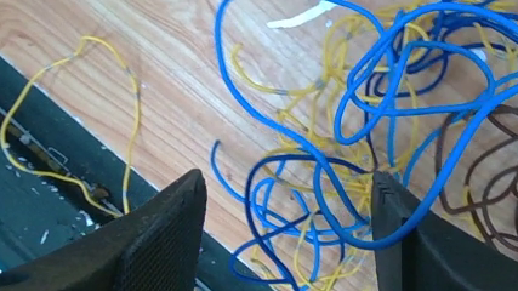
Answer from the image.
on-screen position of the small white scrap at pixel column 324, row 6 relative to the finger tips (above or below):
above
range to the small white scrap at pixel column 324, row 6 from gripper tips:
9.3 cm
